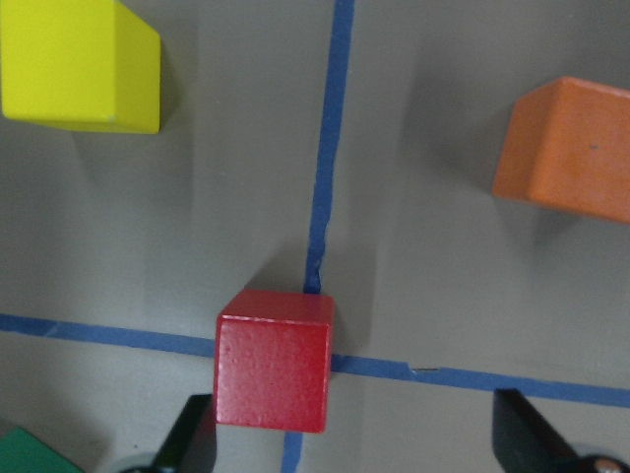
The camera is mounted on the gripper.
What's the horizontal offset of the red block located at x=274, y=335 from the tool tip in this view?
[A] left by 30 millimetres [B] right by 30 millimetres
[A]

From this vantage point, how far off is the red block located at x=274, y=335?
[A] 193 millimetres [B] 89 millimetres [C] 41 millimetres [D] 19 millimetres
[A]

vertical offset, wrist-cam image, gripper line to the red block located at x=274, y=335
Answer in mm.
Up by 12 millimetres

